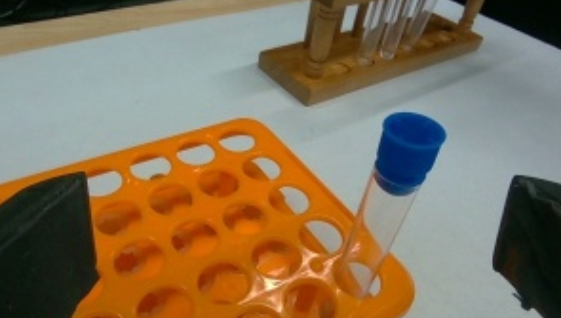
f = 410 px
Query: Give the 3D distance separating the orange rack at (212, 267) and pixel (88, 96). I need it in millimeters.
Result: 207
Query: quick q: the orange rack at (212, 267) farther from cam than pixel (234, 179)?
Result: No.
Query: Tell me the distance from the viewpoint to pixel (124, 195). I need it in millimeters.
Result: 167
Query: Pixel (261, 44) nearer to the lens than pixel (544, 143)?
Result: No.
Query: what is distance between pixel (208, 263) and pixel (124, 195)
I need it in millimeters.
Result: 48
